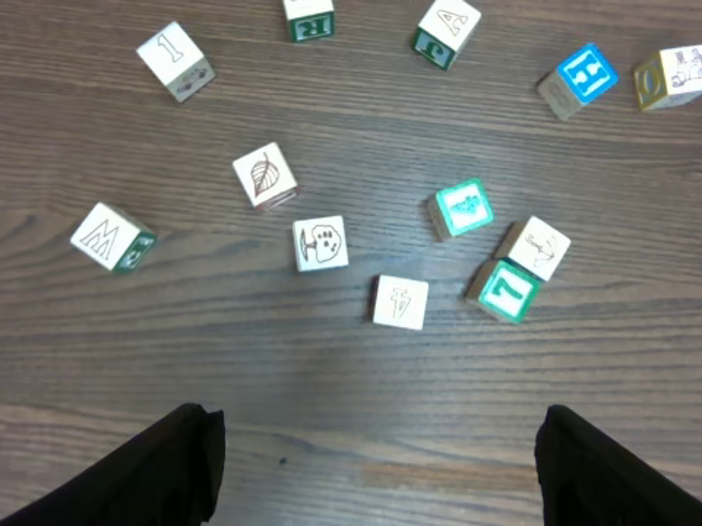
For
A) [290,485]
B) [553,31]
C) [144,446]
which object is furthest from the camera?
[553,31]

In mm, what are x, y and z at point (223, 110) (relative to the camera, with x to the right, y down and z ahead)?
(-86, -103, 321)

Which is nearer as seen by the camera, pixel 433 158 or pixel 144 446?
pixel 144 446

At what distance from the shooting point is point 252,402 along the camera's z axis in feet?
1.022

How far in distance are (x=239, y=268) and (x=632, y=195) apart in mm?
275

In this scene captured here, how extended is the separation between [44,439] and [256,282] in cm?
16.8

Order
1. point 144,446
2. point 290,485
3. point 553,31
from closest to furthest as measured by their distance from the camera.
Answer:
point 144,446 < point 290,485 < point 553,31

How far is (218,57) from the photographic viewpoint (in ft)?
1.061

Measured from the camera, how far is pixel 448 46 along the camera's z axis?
297 millimetres

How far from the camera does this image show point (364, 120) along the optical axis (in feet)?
1.059

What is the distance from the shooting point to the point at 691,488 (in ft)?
1.028

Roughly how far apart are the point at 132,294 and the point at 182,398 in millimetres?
75

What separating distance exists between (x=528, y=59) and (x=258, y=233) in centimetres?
22.3

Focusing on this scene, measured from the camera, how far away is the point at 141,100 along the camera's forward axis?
1.053ft

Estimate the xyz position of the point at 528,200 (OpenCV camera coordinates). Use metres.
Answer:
(0.122, -0.043, 0.322)

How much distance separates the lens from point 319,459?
31.0cm

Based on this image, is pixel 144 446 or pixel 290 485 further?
pixel 290 485

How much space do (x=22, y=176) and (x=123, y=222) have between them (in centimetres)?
9.2

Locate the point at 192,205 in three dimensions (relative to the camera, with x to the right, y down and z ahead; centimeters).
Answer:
(-10.5, -3.8, 31.8)

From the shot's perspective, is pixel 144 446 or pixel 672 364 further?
pixel 672 364

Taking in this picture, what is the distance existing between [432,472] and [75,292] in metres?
0.262

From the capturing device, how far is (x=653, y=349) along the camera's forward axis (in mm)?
318

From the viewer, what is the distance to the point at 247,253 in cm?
31.7
